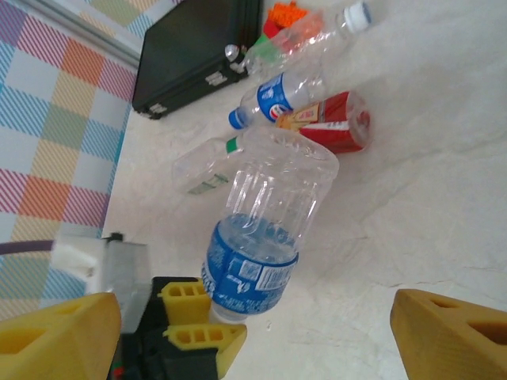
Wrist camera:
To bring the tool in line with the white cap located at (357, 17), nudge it right.
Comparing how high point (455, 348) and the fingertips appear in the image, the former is lower.
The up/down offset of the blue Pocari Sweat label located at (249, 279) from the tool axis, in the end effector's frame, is 7 centimetres down.
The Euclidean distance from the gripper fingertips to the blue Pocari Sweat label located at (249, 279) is 11 centimetres.
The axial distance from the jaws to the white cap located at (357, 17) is 33 centimetres.
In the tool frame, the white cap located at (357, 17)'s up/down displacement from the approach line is 10 centimetres up.
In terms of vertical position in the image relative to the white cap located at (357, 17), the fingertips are further down.
